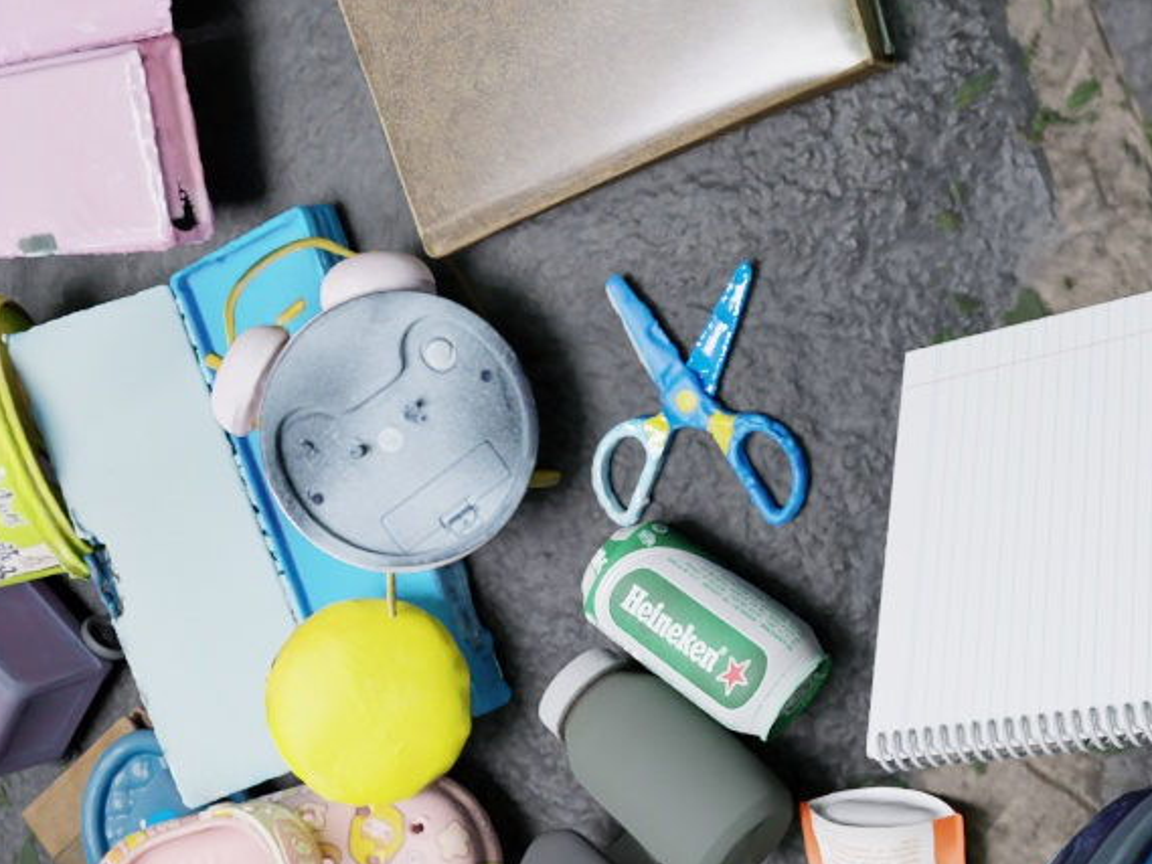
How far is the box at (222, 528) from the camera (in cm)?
87.8
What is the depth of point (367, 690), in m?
0.806
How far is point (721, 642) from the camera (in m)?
0.744
